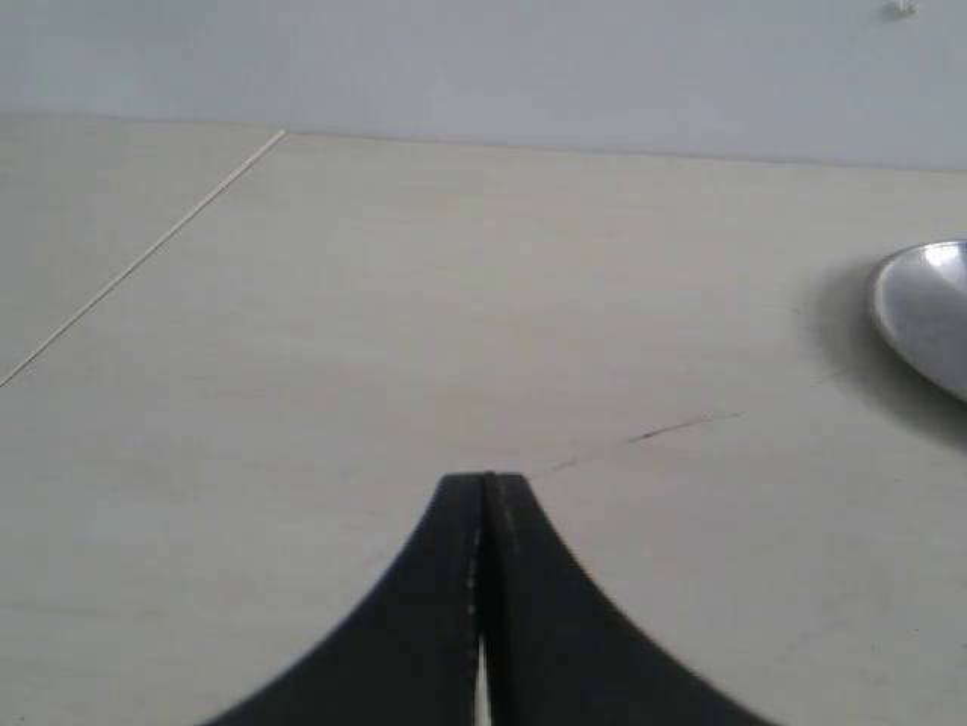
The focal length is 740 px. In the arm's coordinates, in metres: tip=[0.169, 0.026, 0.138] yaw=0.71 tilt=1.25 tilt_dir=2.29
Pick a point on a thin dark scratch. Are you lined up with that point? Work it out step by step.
Thin dark scratch: pixel (653, 433)
Spot straight below the gripper: below the image
Error right in the image: about 0.081 m
Error up in the image: about 0.190 m
Image right, in the arm's axes = (cos(yaw), sin(yaw)) = (cos(0.71), sin(0.71)) = (0.758, 0.652)
Image up, in the arm's axes = (-sin(yaw), cos(yaw)) = (-0.652, 0.758)
Move = error right * image right + error up * image up = 0.081 * (0.758, 0.652) + 0.190 * (-0.652, 0.758) = (-0.062, 0.197) m
New position = tip + move = (0.169, 0.026) + (-0.062, 0.197) = (0.107, 0.223) m
Length of the move = sqrt((-0.062)^2 + 0.197^2) = 0.207 m
Lined up (within 0.02 m)? 0.207 >= 0.02, so no
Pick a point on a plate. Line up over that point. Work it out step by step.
Plate: pixel (923, 312)
Spot straight below the gripper: below the image
Error right in the image: about 0.257 m
Error up in the image: about 0.283 m
Image right, in the arm's axes = (cos(yaw), sin(yaw)) = (cos(0.71), sin(0.71)) = (0.758, 0.652)
Image up, in the arm's axes = (-sin(yaw), cos(yaw)) = (-0.652, 0.758)
Move = error right * image right + error up * image up = 0.257 * (0.758, 0.652) + 0.283 * (-0.652, 0.758) = (0.010, 0.382) m
New position = tip + move = (0.169, 0.026) + (0.010, 0.382) = (0.179, 0.408) m
Length of the move = sqrt(0.010^2 + 0.382^2) = 0.382 m
Lined up before the move (within 0.02 m)? 0.382 >= 0.02, so no
